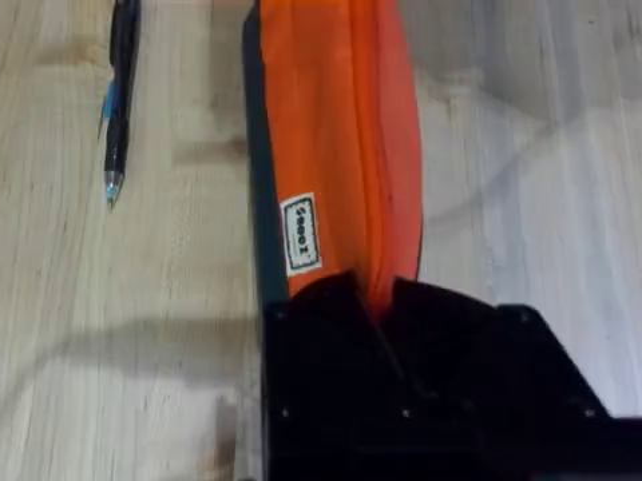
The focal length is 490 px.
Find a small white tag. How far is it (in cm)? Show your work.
Pixel: (297, 207)
Edge pixels: (295, 197), (304, 273)
Size in the image = sqrt((304 - 295)**2 + (273 - 197)**2) = 77 px
Real size ~ 3.6 cm
Depth = focal length * real size / size in the image = 490 * 3.6 / 77 = 22.9 cm
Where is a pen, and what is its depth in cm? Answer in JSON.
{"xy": [130, 22], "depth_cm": 30.3}
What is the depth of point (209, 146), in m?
0.29
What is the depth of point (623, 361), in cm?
26.4
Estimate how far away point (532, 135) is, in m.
0.30
